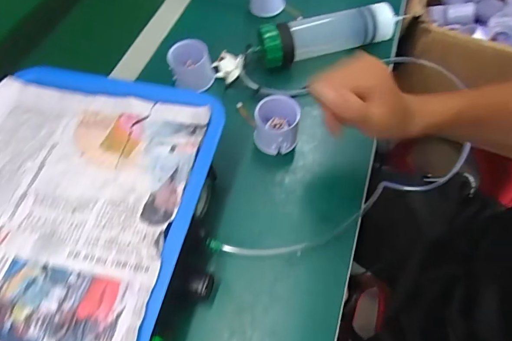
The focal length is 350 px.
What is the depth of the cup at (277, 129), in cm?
42.3
